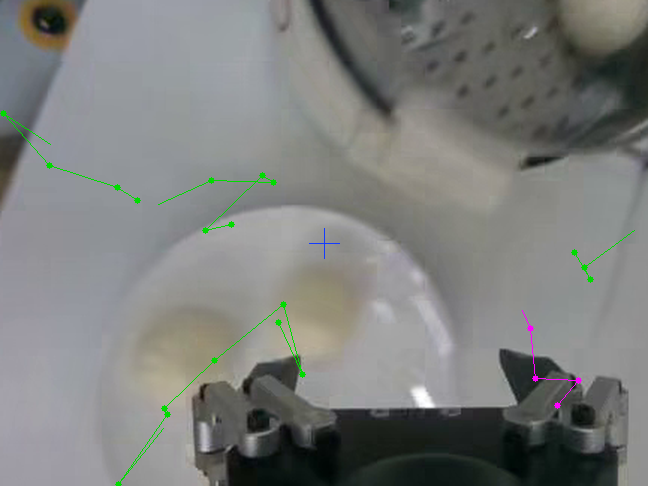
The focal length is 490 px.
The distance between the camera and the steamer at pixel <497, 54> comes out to 338 mm.
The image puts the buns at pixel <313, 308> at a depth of 453 mm.
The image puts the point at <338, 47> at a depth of 305 mm.
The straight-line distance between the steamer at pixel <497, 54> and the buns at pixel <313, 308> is 260 mm.
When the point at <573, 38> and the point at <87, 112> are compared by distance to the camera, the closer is the point at <573, 38>.
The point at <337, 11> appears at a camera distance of 294 mm.
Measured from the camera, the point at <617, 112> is 321 mm away.
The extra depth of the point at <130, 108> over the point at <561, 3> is 81 mm.
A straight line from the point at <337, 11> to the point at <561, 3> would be 175 mm long.
